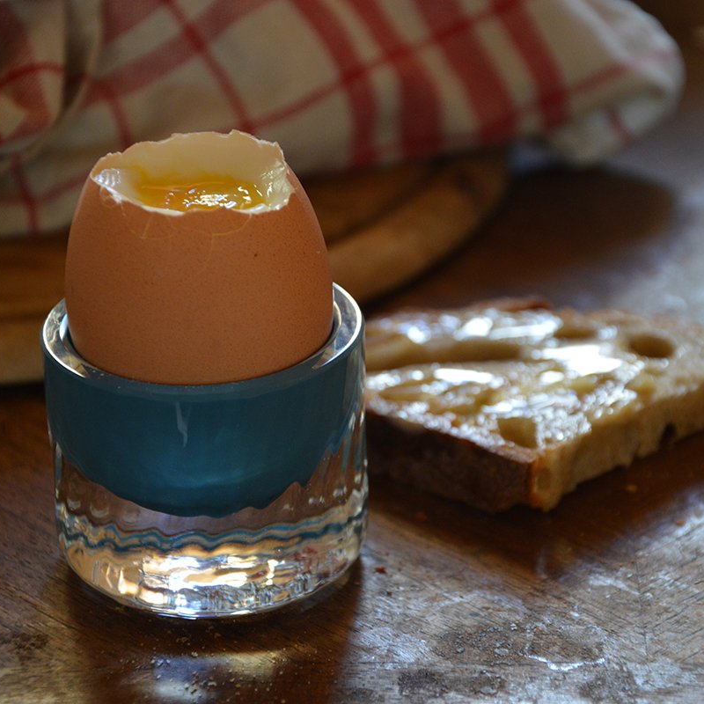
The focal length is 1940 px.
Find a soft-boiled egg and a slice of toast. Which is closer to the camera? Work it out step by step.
Soft-boiled egg: at (197, 262), depth ≈ 30.5 cm
Slice of toast: at (540, 396), depth ≈ 37.6 cm
Compare the depths: 30.5 < 37.6
Closer to the camera: soft-boiled egg
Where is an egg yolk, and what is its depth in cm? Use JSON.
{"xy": [201, 194], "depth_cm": 32.0}
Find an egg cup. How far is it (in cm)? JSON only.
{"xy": [209, 479], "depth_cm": 31.9}
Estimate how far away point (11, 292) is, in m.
0.416
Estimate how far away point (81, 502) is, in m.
0.329
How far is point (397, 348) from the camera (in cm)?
39.7
